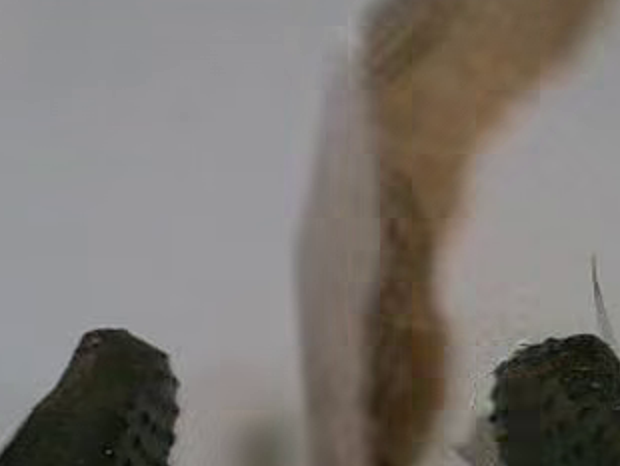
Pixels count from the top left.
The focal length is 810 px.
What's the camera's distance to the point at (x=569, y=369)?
about 0.086 m
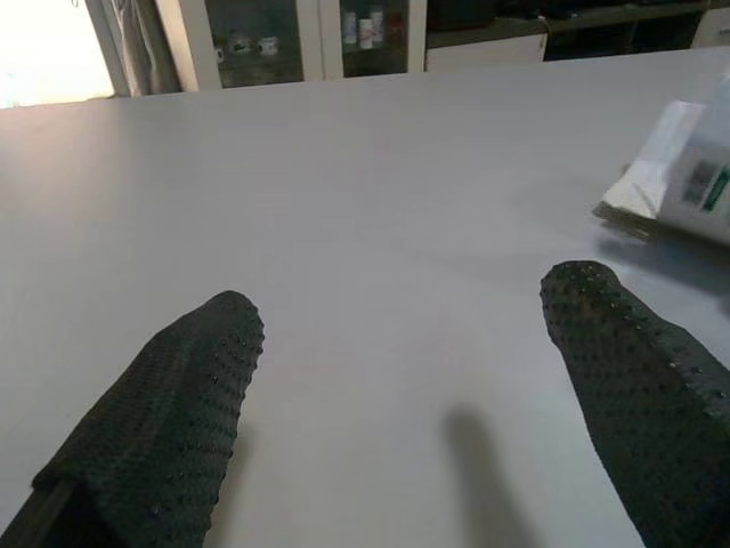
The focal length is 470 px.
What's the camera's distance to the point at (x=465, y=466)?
about 0.136 m
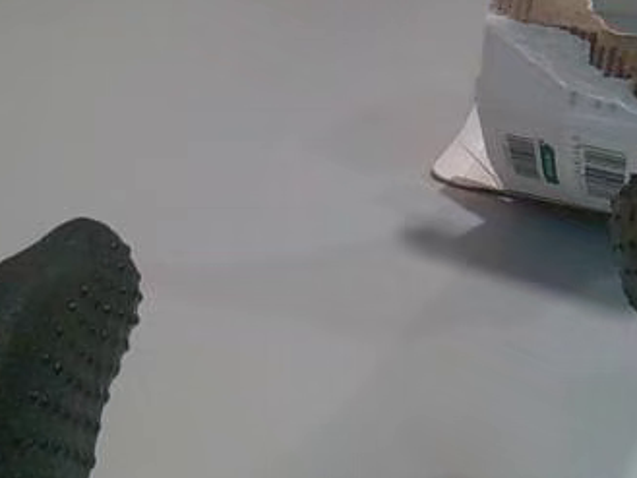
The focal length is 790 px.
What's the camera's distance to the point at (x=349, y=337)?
about 0.206 m
